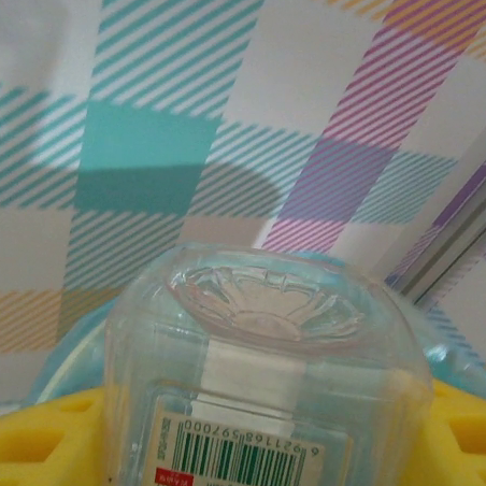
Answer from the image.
how far is the white label near column 197, row 459 off the gripper centerline, left or right?
Answer:
Left by 0.008 m
